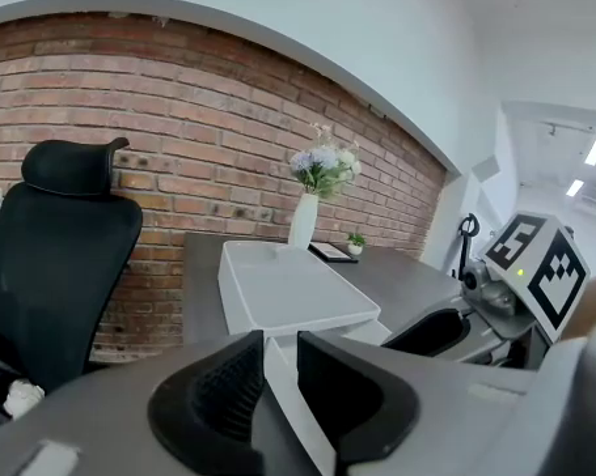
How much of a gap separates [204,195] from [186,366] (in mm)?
635

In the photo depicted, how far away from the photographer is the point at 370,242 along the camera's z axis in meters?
1.115

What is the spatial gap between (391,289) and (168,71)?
3.161 feet

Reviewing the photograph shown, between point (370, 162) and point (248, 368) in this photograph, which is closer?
point (248, 368)

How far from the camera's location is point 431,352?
0.176 meters

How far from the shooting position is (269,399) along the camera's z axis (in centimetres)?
18.6

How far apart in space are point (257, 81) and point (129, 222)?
590mm

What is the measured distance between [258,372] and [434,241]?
177.2 cm

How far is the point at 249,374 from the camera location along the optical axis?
81 millimetres

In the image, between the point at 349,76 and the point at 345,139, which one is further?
the point at 345,139

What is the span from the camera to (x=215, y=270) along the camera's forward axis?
43.6 cm

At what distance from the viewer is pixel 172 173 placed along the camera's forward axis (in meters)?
0.528

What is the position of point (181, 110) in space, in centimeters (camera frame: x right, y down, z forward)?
(-34.5, -39.0, 47.6)

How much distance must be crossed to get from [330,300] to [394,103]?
858 mm

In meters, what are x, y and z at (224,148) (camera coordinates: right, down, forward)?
(-0.235, -0.294, 0.583)

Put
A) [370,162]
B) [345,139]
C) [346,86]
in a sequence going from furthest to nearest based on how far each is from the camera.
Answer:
[370,162] → [345,139] → [346,86]

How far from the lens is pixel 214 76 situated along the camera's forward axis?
0.483 metres

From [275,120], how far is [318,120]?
18.5cm

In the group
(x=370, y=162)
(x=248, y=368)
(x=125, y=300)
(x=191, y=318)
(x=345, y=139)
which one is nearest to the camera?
(x=248, y=368)

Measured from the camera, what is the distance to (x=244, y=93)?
1.800 ft

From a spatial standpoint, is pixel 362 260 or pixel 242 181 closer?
pixel 242 181

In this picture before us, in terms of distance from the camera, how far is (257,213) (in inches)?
28.26

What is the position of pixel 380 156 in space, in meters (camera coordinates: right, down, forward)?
(0.425, -0.416, 0.940)
